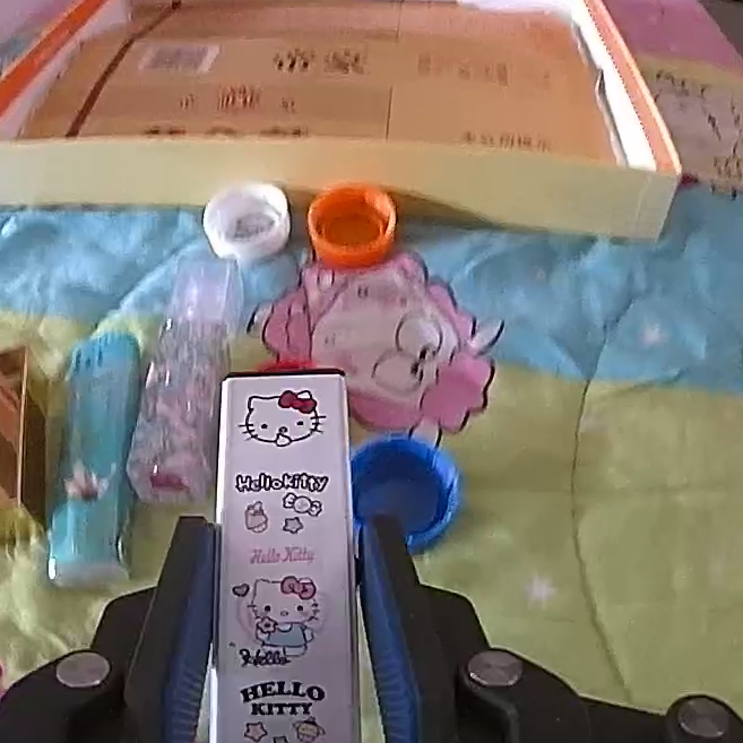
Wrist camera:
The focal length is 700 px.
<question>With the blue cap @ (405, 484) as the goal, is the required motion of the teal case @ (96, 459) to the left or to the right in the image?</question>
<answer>right</answer>
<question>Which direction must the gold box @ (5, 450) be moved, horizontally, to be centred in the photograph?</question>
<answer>right</answer>
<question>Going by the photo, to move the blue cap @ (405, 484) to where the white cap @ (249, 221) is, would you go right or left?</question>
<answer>left</answer>
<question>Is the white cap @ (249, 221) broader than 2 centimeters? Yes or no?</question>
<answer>yes</answer>
